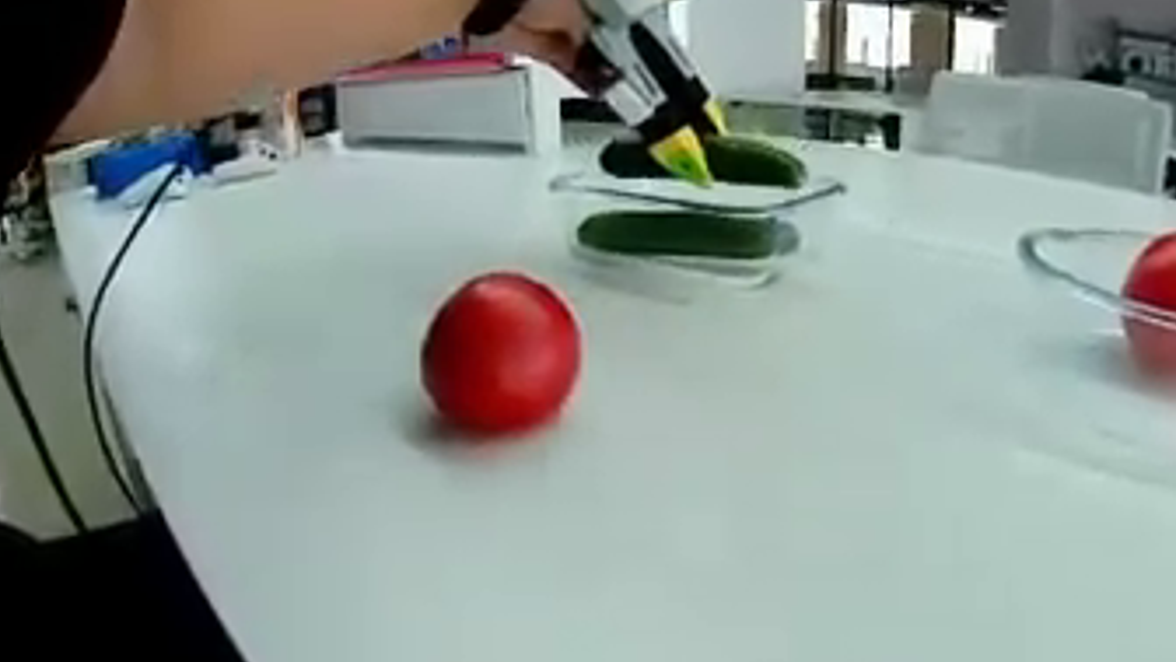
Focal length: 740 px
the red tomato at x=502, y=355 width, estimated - 2.6 inches
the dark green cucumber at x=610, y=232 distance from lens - 21.1 inches
